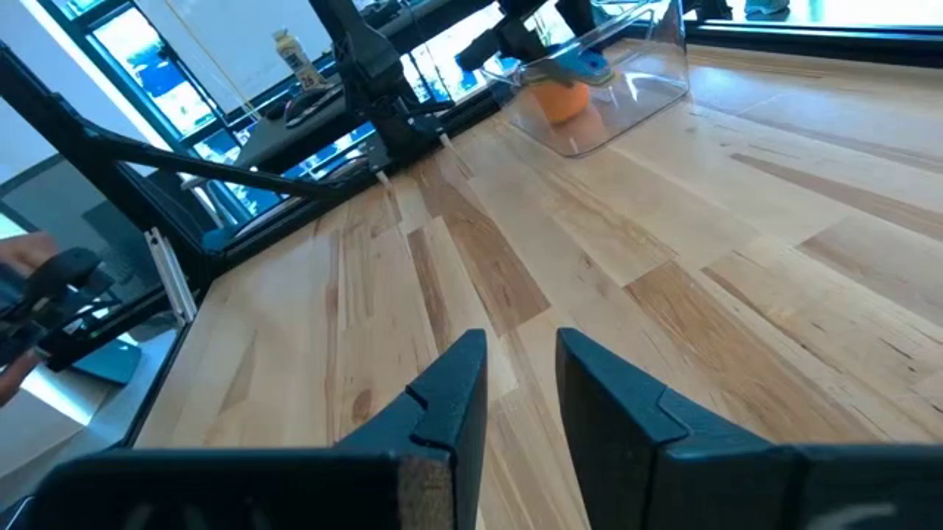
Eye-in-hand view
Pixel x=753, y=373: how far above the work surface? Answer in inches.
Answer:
0.0 in
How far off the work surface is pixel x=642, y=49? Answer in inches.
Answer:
2.5 in
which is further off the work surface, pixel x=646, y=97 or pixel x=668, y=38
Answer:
Pixel x=668, y=38
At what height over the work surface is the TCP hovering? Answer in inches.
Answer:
5.5 in
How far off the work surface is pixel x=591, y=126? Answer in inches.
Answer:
0.7 in
